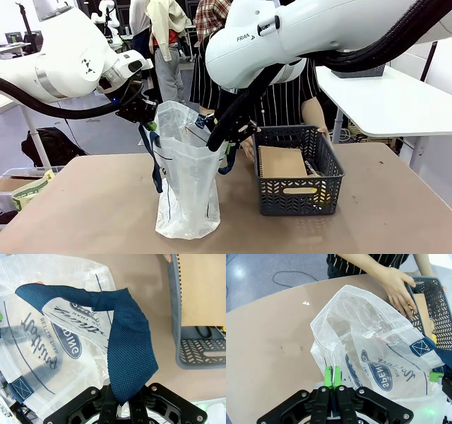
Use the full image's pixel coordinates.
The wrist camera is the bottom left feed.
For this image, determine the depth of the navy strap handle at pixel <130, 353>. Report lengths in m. Approximately 0.102 m.
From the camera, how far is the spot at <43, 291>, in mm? Approximately 112 mm.
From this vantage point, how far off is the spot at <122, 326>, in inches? Approximately 4.6 in.
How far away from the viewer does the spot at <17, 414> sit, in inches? Approximately 42.0 in.
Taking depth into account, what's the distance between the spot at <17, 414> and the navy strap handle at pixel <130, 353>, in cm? Approximately 179.0 cm.
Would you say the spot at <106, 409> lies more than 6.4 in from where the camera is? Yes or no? No.
